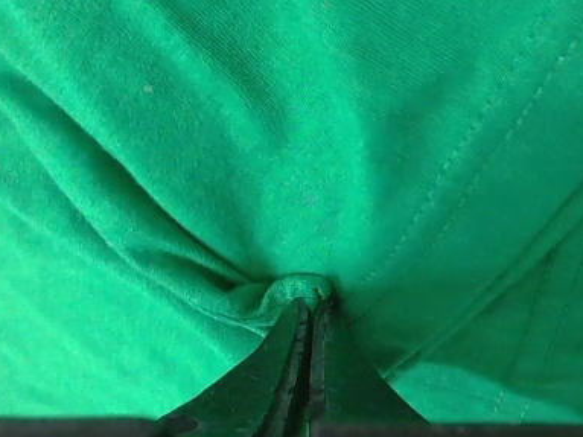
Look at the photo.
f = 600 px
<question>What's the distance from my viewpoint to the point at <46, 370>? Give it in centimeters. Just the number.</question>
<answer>23.4</answer>
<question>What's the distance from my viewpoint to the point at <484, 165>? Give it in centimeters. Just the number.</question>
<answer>11.1</answer>
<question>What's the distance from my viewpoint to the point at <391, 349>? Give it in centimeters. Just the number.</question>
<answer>14.1</answer>
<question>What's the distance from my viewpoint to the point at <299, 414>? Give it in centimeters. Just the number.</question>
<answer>7.9</answer>
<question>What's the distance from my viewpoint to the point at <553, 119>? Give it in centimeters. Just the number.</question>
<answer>10.1</answer>
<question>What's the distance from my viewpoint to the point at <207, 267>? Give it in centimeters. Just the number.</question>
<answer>15.5</answer>
